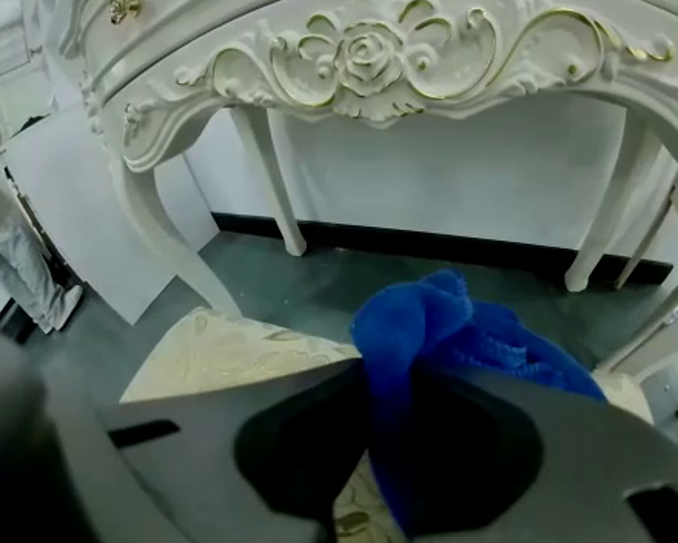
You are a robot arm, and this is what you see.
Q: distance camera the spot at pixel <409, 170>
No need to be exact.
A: 0.55 m
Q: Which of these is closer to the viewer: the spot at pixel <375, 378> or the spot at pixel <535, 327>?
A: the spot at pixel <375, 378>
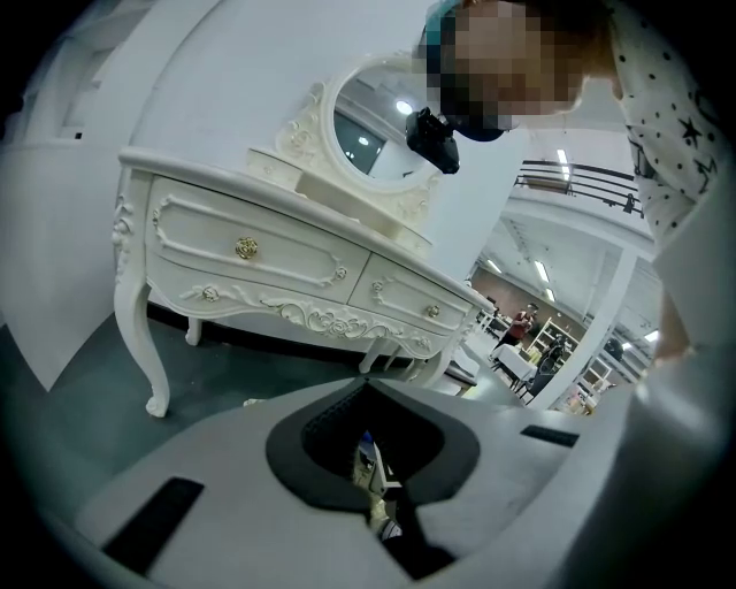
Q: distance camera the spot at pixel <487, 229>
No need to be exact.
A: 0.92 m
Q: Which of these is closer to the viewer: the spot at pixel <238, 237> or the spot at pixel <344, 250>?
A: the spot at pixel <238, 237>
